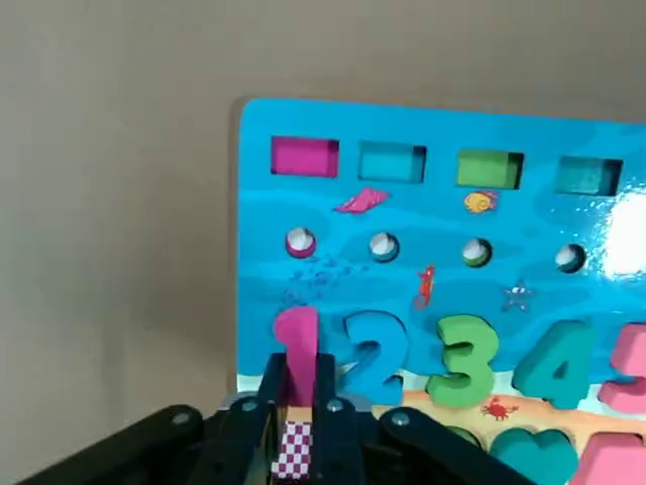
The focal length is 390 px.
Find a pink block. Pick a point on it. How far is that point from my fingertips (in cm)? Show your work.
Where the fingertips would meet: pixel (304, 375), depth: about 15.6 cm
Pink block: pixel (295, 323), depth: about 15.2 cm
Ahead = object depth - fingertip depth = 15.2 - 15.6 = -0.4 cm
Right of the fingertips: about -0.3 cm
Down from the fingertips: about -2.1 cm
Straight-line distance = sqrt(ahead^2 + right^2 + down^2) = sqrt((-0.4)^2 + (-0.3)^2 + (-2.1)^2) = 2.2 cm
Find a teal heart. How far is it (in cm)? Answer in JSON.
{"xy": [543, 455], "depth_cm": 16.8}
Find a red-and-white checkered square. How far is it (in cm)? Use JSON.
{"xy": [293, 465], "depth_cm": 17.6}
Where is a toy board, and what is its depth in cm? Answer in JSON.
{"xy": [454, 252], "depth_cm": 15.1}
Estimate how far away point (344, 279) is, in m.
0.153
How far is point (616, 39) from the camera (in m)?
0.142
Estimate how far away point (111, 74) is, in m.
0.142
